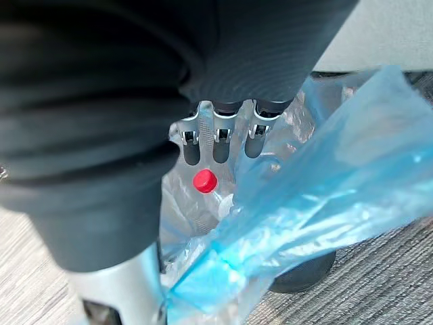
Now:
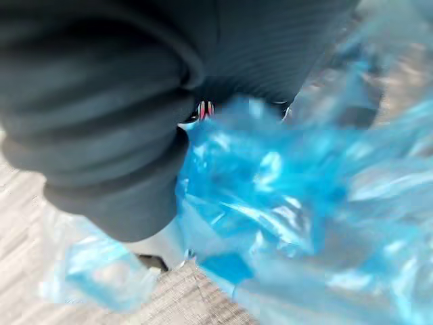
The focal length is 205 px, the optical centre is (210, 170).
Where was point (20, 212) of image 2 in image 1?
hidden
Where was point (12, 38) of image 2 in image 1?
on the gripper
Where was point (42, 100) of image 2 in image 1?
on the gripper
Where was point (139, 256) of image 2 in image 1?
on the gripper
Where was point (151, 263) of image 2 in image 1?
on the gripper
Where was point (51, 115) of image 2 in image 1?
on the gripper
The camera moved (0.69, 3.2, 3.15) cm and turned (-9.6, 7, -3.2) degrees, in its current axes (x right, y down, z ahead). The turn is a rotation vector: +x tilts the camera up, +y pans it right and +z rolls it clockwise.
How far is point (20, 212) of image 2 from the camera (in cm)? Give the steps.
Match in image 1: hidden, so can't triangulate
Estimated depth ≈ 70.1 cm
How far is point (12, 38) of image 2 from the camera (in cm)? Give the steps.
Match in image 1: it moves with the camera, so can't triangulate
Estimated depth ≈ 4.3 cm
